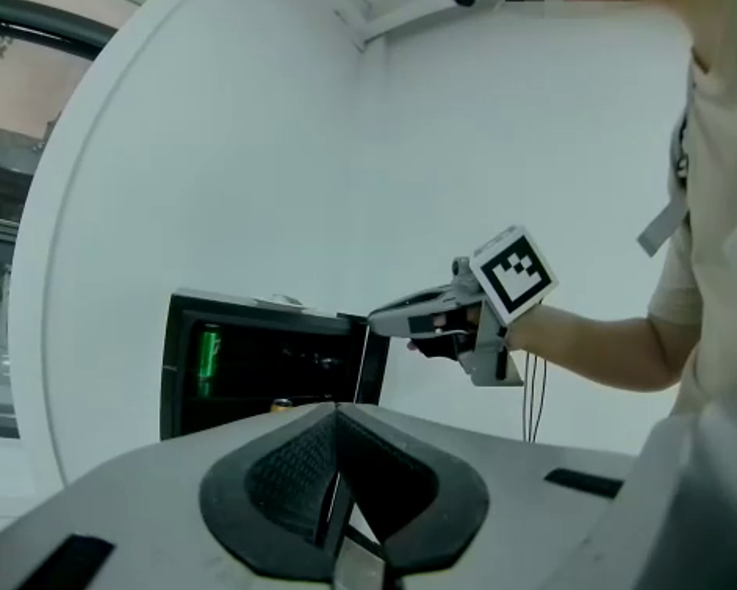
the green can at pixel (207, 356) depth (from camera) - 40.1 cm
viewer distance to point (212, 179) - 57.3 cm
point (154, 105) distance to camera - 38.0 cm
